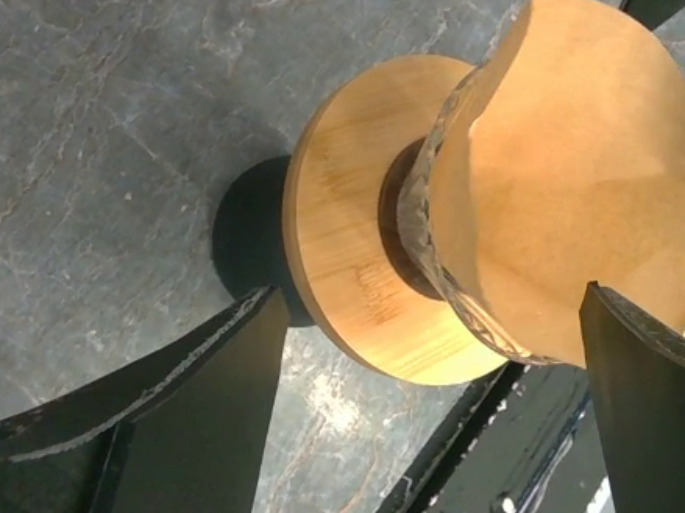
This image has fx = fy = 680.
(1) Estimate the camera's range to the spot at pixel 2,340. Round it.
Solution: ~31 cm
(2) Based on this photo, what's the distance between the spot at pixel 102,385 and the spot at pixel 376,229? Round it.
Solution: ~14 cm
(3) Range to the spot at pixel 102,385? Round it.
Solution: ~10 cm
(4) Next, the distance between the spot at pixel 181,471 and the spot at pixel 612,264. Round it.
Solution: ~12 cm
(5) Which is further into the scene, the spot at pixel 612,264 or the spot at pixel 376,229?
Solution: the spot at pixel 376,229
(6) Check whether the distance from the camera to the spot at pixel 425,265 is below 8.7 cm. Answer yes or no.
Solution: no
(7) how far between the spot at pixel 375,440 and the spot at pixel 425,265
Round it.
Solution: ~21 cm
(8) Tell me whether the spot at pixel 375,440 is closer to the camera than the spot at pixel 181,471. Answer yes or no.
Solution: no
